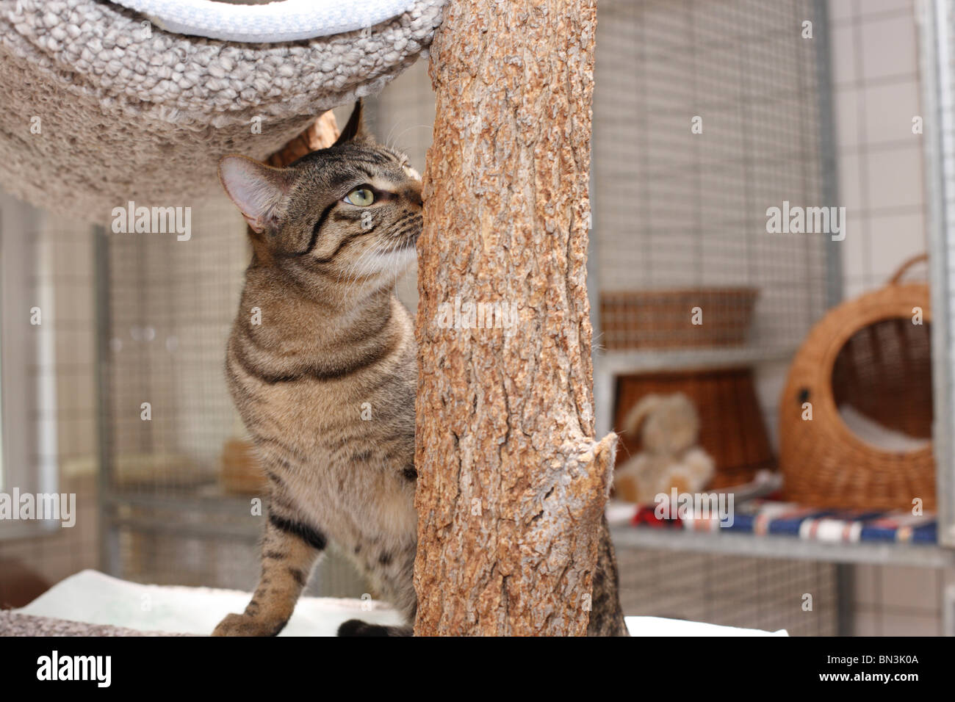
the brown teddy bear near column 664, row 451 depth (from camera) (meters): 2.6
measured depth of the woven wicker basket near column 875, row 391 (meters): 2.6
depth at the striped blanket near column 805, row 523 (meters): 2.3
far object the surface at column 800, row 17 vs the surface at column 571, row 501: surface at column 800, row 17
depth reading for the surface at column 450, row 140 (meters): 1.5
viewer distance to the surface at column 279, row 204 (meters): 1.7
